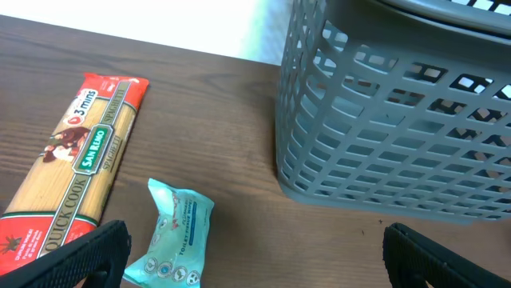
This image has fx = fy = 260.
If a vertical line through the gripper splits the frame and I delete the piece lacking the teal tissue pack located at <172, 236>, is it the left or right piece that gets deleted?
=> right
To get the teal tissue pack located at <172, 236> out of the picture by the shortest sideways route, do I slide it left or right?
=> left
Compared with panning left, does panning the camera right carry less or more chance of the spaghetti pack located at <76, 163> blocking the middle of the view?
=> less
